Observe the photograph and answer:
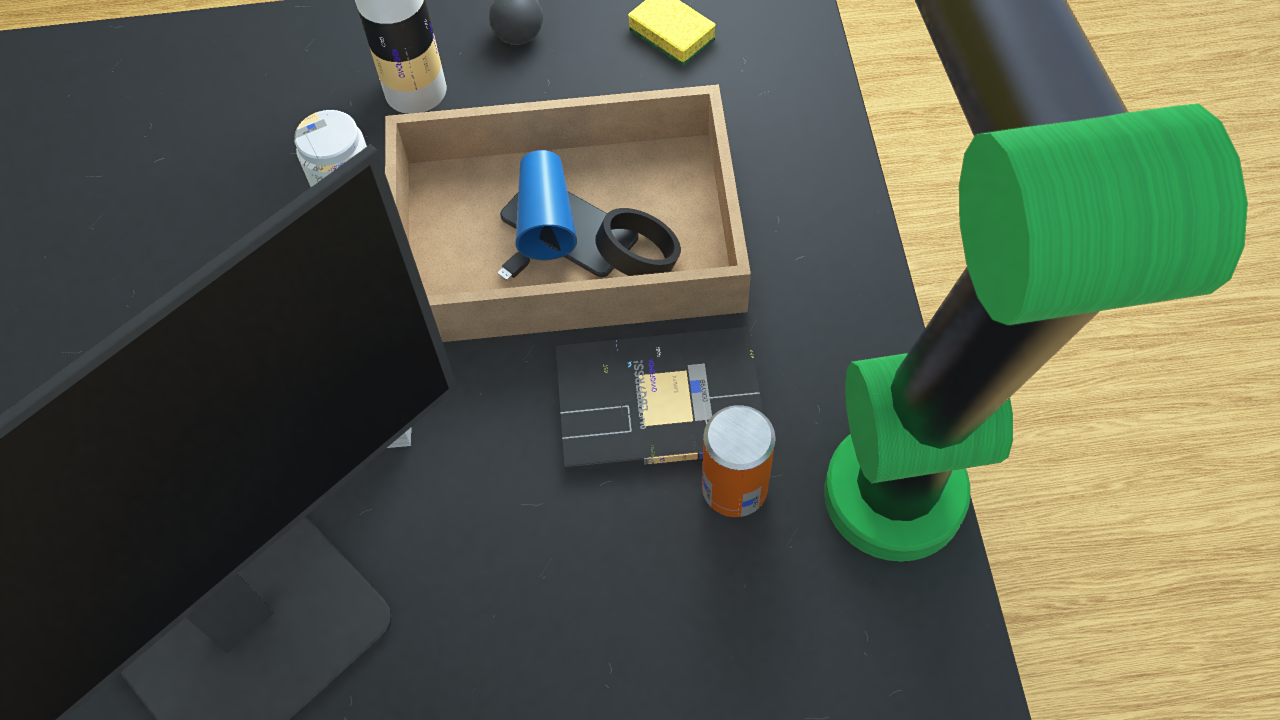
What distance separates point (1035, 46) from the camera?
69.6 cm

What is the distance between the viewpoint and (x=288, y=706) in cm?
112.6

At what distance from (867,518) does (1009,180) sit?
1.952 feet

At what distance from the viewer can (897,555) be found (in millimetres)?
1170

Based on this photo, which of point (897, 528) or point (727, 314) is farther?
point (727, 314)

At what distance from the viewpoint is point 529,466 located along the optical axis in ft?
4.097

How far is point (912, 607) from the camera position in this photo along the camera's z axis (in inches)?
45.84

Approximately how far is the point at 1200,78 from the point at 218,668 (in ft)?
6.714

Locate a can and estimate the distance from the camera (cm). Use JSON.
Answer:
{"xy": [737, 460], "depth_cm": 111.1}

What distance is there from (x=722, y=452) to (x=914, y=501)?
0.605 feet

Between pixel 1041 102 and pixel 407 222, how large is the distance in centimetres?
86.5

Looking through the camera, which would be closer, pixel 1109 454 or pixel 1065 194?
pixel 1065 194

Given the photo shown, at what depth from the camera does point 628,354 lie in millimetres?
1294

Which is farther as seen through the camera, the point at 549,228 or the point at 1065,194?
the point at 549,228

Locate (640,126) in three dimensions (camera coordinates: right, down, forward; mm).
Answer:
(1, -272, 1426)

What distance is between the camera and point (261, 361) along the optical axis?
35.00 inches

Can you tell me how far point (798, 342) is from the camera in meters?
1.311

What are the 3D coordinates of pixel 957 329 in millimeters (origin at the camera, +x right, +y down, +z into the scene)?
(210, -20, 811)
